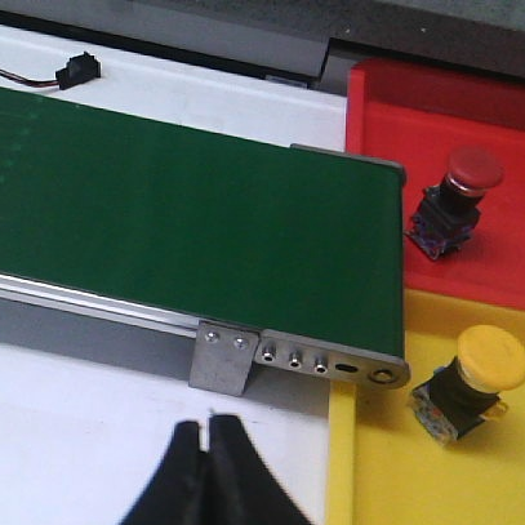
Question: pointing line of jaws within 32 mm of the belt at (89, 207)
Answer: No

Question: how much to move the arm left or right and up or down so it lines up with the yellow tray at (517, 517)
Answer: 171 mm to the right, 171 mm down

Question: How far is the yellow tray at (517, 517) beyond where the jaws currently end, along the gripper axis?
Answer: 194 mm

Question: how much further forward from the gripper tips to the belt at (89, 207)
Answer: 268 mm

